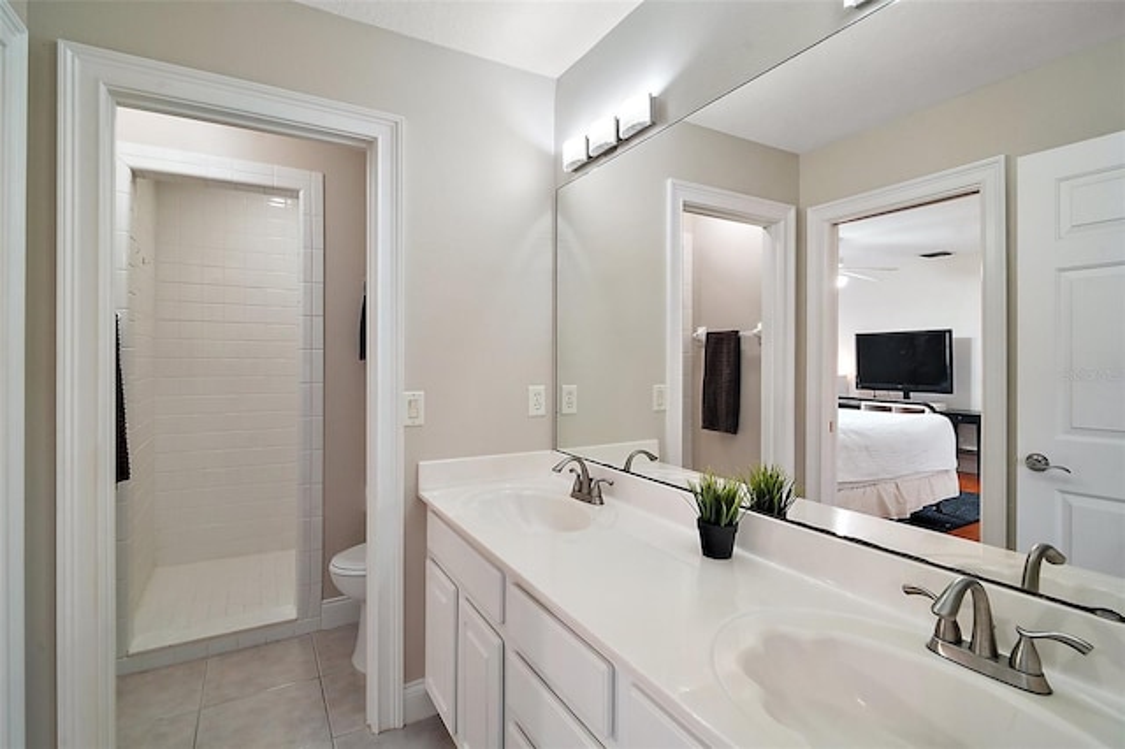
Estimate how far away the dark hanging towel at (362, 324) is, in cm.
264.8
